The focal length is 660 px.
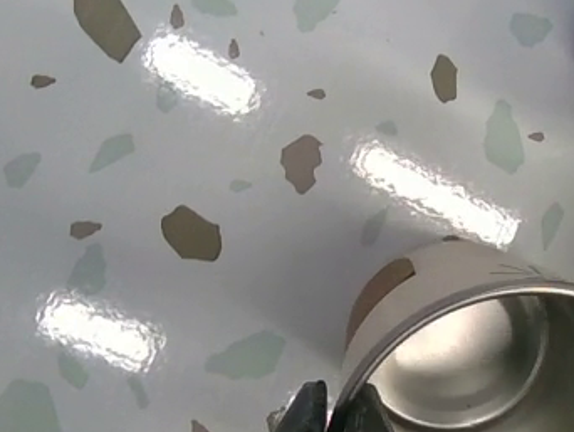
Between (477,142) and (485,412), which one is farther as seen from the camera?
(477,142)

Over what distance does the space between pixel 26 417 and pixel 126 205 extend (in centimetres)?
7.1

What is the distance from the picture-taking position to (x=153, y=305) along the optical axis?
0.201 metres

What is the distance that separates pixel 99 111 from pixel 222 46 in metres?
0.039

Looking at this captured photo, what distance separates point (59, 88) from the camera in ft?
0.641

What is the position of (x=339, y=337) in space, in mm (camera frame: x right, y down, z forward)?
(17, 38, 203)

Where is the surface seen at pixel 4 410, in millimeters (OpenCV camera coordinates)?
(-84, 58, 202)

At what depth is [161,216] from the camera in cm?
19.9

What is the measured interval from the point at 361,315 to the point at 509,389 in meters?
0.047

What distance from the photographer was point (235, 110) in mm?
197

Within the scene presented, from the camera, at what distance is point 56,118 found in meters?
0.196

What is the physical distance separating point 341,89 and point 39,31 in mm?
84

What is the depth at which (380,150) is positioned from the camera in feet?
0.655

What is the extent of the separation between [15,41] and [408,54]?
0.109 meters

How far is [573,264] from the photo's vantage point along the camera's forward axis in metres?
0.205

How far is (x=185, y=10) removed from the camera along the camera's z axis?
0.639 feet

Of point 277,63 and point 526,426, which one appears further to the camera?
point 277,63

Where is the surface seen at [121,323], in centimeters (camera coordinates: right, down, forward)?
(-4.9, 3.2, 20.1)

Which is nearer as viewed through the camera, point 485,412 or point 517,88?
point 485,412

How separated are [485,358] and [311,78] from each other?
0.096m

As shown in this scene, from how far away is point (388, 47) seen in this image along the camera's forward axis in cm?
19.7
